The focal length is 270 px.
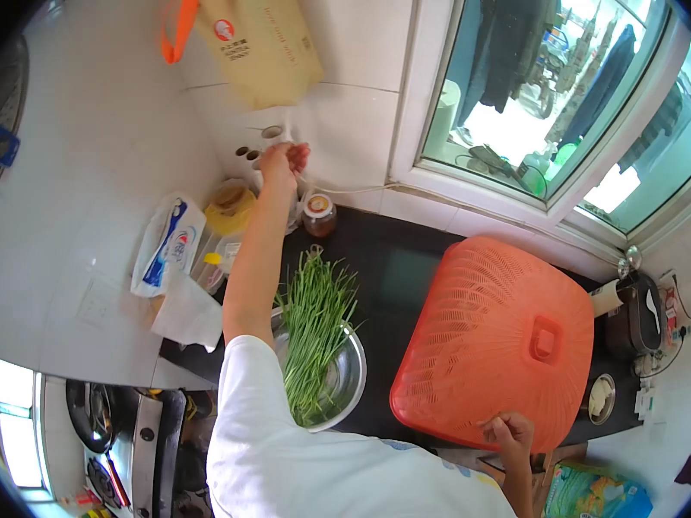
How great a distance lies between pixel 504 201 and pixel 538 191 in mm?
218

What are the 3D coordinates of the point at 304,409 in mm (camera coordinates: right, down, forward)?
(-96, 342, 530)

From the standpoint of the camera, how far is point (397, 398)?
1.723ft

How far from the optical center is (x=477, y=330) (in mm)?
454

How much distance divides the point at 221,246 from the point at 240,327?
13.80 inches

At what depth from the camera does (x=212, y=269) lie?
2.076 feet

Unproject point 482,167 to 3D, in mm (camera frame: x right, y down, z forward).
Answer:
(382, -258, 639)

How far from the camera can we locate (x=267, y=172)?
0.406 metres

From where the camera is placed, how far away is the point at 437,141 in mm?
583

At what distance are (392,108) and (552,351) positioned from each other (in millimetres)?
597

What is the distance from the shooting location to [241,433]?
179 millimetres

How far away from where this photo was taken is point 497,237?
65.5 cm

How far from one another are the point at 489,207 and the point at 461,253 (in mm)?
145

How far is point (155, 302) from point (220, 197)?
1.112 feet

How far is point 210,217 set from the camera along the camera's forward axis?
0.661m

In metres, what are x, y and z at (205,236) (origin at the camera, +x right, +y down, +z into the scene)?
(-0.353, -0.057, 0.601)

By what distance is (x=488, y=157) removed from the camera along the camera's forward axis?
68.5 centimetres
